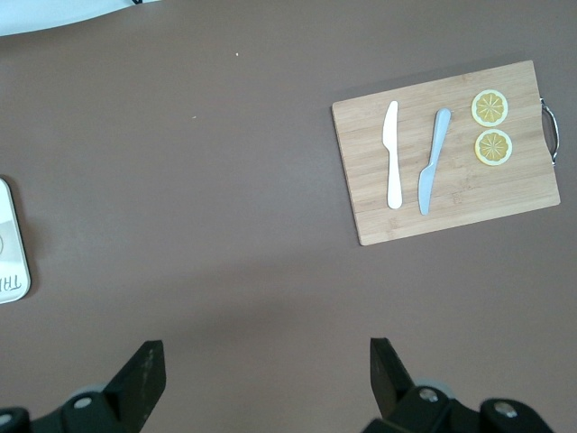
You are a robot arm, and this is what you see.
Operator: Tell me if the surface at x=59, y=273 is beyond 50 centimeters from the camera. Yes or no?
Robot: Yes
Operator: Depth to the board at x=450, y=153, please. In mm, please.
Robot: Around 565 millimeters
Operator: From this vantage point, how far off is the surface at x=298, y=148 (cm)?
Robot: Around 58.3 centimeters
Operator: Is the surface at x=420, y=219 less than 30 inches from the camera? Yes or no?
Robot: Yes
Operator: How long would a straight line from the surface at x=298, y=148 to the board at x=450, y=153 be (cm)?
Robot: Around 24.7 centimeters
